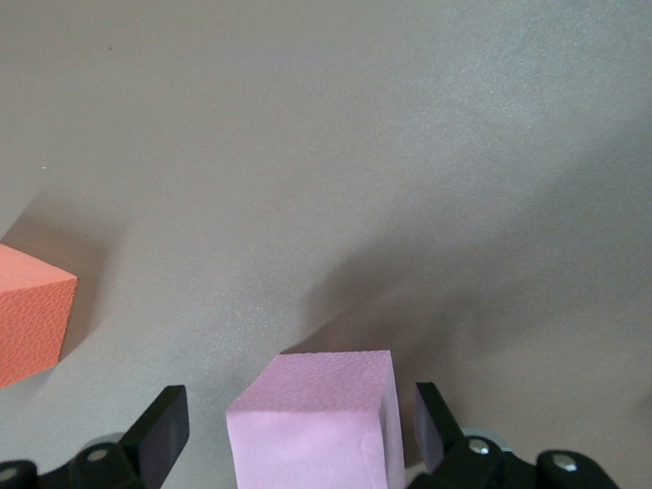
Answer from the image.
**The distance from the gripper fingertips to the pink block seen at (316, 425) is what?
Options: 0.04 m | 0.03 m | 0.06 m | 0.09 m**
0.03 m

**Which way in the onboard image, up or down, gets the tool pointing at the orange block seen at (37, 290)?
Options: up | down**
up

**how much do we shift the wrist sideways to center the fingers on the orange block seen at (37, 290)
Options: right by 0.14 m | left by 0.14 m**
left by 0.14 m

**how much further does the gripper need to advance to be level with the orange block seen at (37, 290)
Options: 0.13 m | 0.24 m | 0.07 m | 0.04 m**
0.04 m

